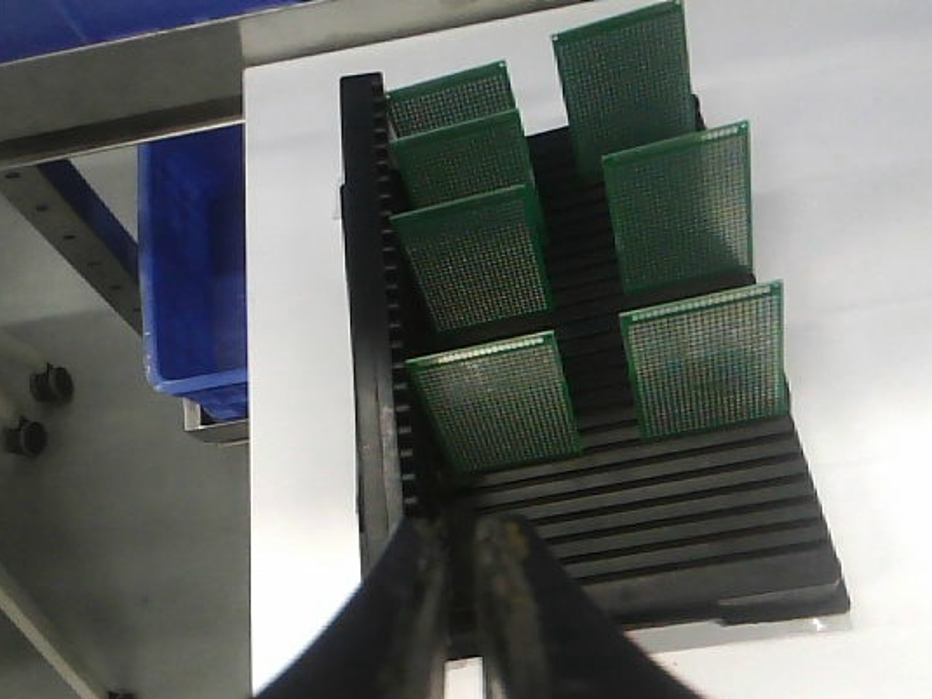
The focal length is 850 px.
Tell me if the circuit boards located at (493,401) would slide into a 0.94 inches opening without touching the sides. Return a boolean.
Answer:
false
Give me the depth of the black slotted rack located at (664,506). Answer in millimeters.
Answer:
I'd say 359 millimeters.
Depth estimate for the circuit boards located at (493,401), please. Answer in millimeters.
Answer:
Around 352 millimeters.
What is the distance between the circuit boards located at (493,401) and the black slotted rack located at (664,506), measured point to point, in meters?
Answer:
Close to 0.085 meters.
